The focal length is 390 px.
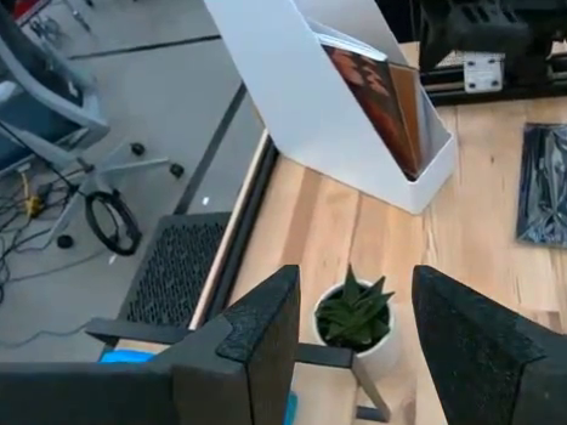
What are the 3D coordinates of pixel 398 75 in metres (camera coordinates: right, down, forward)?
(0.110, -0.131, 0.366)

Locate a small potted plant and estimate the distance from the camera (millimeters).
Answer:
(355,327), 331 millimeters

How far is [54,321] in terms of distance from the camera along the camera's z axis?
1.761m

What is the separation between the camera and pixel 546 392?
0.162ft

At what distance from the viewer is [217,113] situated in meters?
2.350

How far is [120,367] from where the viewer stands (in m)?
0.037

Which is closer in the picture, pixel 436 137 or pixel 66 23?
pixel 436 137

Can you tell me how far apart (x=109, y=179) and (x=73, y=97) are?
0.596 meters

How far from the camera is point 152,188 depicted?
210.1 cm

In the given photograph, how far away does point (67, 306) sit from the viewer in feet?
5.864

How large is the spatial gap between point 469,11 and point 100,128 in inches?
64.06

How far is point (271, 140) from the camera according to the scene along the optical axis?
0.635 m

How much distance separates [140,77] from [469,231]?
298.9 centimetres

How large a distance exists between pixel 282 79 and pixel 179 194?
1.634 meters

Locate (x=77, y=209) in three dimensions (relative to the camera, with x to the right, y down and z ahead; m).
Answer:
(-1.084, -0.016, 2.190)

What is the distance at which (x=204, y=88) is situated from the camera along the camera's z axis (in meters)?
2.579

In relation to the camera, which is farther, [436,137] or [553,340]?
[436,137]

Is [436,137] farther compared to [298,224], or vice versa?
[298,224]
